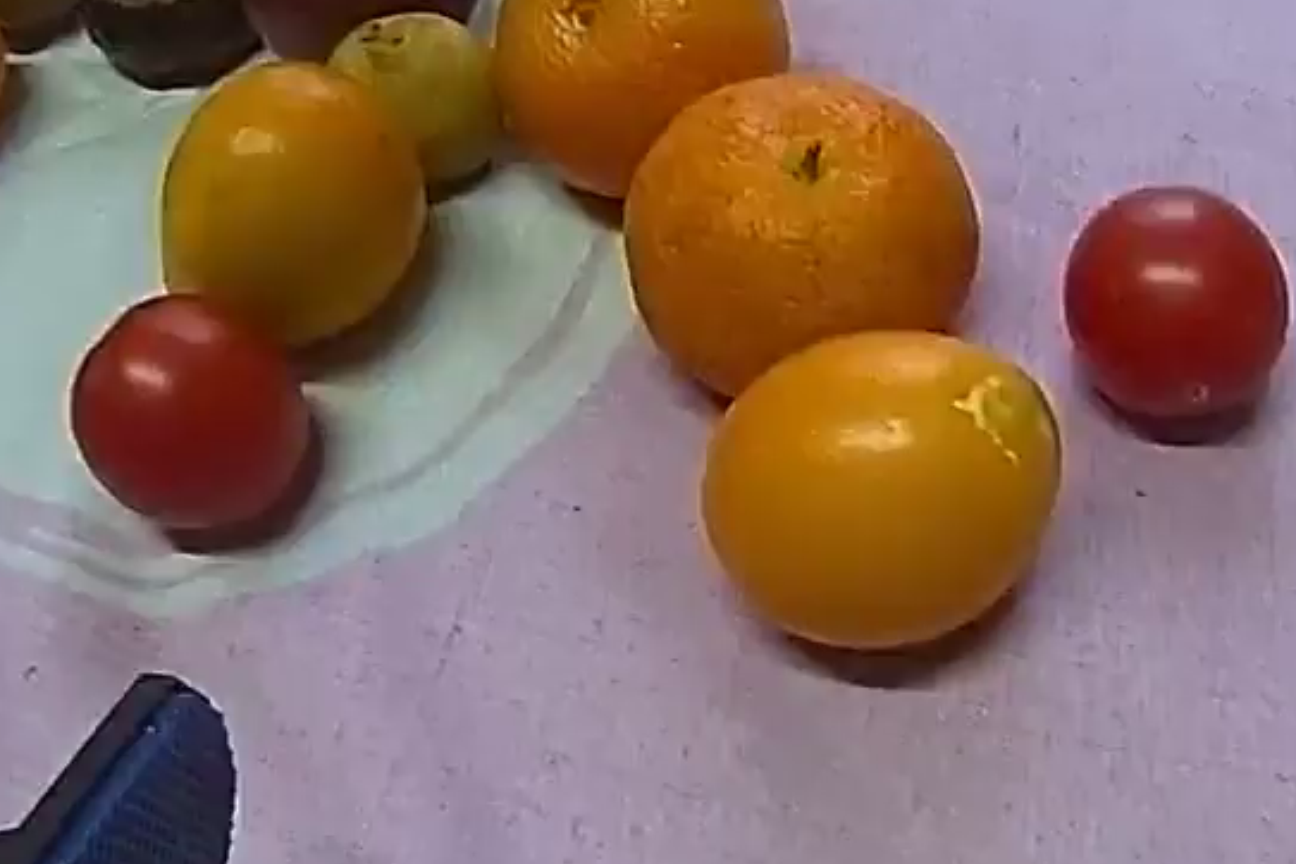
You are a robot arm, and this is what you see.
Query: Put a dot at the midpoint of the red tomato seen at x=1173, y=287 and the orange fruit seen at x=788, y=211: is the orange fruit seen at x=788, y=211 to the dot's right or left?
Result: left
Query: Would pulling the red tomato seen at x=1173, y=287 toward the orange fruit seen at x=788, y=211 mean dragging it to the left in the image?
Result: yes
